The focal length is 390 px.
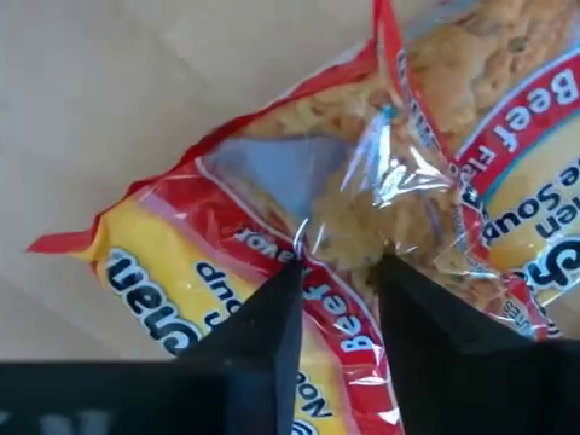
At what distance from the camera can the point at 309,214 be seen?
97 mm

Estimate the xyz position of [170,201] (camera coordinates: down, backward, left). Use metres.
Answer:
(-0.004, -0.092, 0.028)

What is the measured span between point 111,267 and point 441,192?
85mm

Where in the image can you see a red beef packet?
[393,181]

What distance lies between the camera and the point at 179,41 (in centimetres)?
11.8

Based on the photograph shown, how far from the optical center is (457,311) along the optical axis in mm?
75

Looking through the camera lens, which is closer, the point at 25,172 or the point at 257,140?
the point at 257,140

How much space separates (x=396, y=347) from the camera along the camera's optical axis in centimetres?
8.7

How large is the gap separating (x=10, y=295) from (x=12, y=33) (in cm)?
7.7

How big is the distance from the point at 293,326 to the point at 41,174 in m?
0.089

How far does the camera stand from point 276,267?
0.098m

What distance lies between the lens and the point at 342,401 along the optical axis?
11.0 cm

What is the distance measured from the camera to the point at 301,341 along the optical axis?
0.322 ft

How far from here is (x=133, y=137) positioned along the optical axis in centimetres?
12.0

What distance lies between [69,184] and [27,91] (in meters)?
0.028

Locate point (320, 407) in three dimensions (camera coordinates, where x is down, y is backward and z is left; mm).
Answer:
(54, -112, -9)

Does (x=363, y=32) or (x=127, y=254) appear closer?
(x=127, y=254)

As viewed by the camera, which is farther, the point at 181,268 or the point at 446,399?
the point at 181,268
